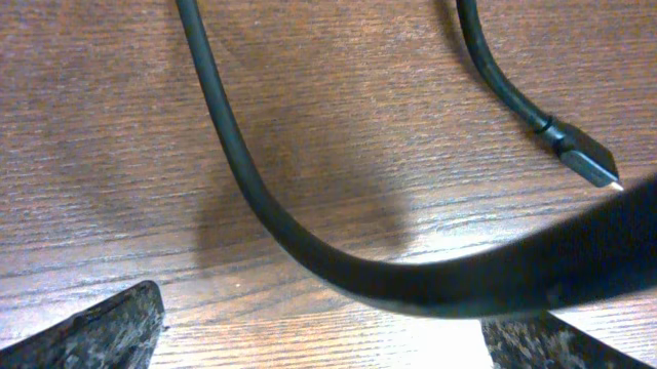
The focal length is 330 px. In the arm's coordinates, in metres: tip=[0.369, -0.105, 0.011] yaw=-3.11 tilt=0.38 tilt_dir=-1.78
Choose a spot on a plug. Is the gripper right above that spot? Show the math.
Plug: pixel (580, 152)
Going straight down, the gripper lands at: (320, 274)
Gap right in the picture ~ 0.090 m
Gap up in the picture ~ 0.043 m
Picture right, in the arm's axes = (cos(yaw), sin(yaw)) = (cos(-3.11), sin(-3.11)) = (-1.000, -0.032)
Picture up, in the arm's axes = (-sin(yaw), cos(yaw)) = (0.032, -1.000)
Move = gap right * picture right + gap up * picture up = 0.090 * (-1.000, -0.032) + 0.043 * (0.032, -1.000) = (-0.089, -0.046) m
New position = tip + move = (0.369, -0.105) + (-0.089, -0.046) = (0.280, -0.151) m
Length of the move = sqrt((-0.089)**2 + (-0.046)**2) = 0.100 m
Lined up (within 0.02 m)? 0.100 >= 0.02, so no
